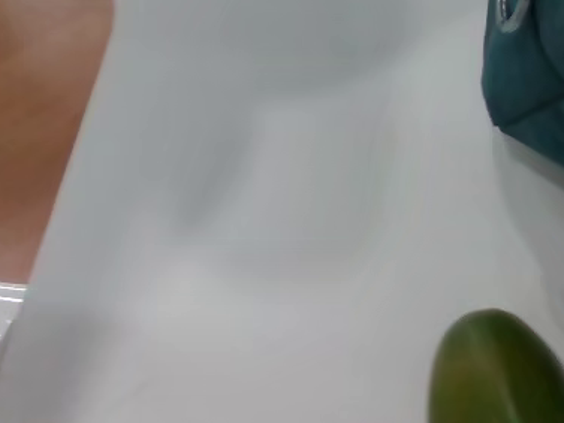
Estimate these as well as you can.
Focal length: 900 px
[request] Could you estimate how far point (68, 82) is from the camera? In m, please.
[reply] roughly 1.490 m
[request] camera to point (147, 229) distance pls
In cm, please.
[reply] roughly 30.0 cm
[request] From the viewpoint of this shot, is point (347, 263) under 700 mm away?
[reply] yes
